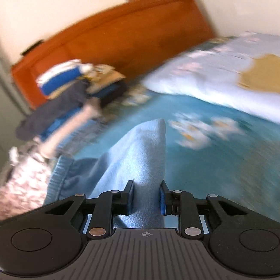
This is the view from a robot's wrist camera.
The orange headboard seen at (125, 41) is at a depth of 102.3 cm.
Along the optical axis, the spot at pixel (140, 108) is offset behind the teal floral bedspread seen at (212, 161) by 38.6 cm.
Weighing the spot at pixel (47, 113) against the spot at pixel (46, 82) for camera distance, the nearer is the spot at pixel (47, 113).
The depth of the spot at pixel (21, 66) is 80.3 cm.
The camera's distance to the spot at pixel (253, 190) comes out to 21.3 cm.
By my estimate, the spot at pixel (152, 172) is 13.6 cm from the camera.
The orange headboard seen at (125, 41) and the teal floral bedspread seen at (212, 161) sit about 108.0 cm from each other.
